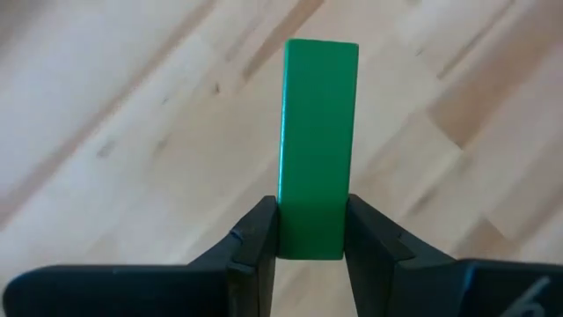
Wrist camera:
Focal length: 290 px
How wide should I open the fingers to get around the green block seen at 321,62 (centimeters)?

About 2.3 cm.

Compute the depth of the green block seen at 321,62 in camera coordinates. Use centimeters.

Somewhere near 9.2 cm.

